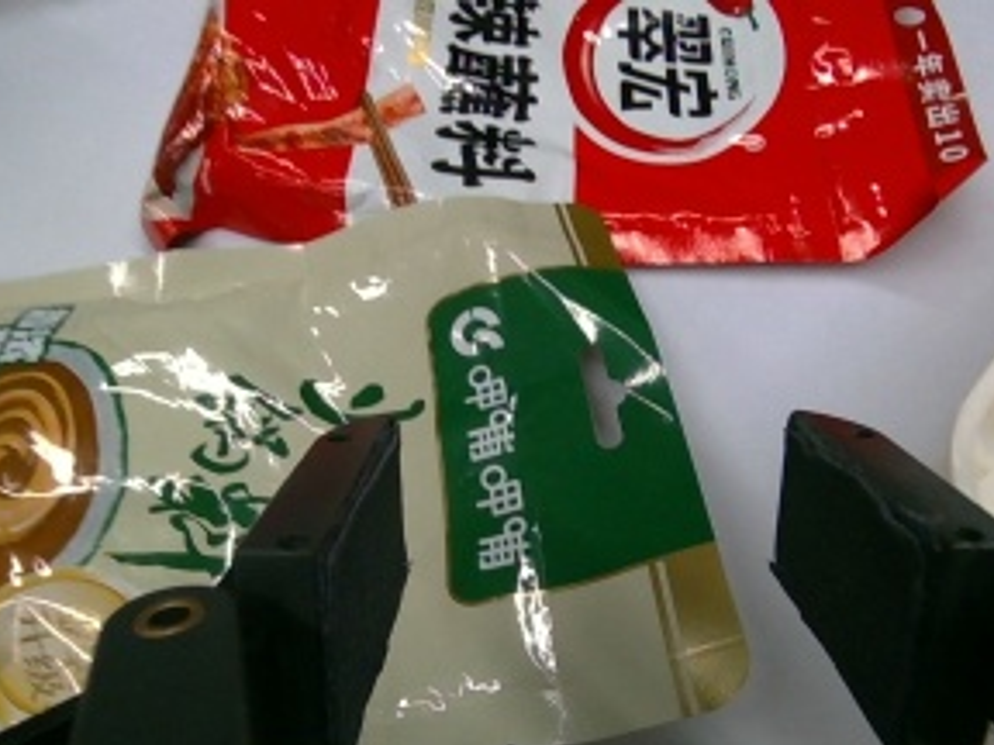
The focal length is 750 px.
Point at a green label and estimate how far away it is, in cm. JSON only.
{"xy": [574, 501], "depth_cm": 14.0}
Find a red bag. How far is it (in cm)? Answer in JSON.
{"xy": [754, 125], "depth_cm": 20.4}
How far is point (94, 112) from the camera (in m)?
0.22
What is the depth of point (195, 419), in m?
0.16
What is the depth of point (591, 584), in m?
0.13
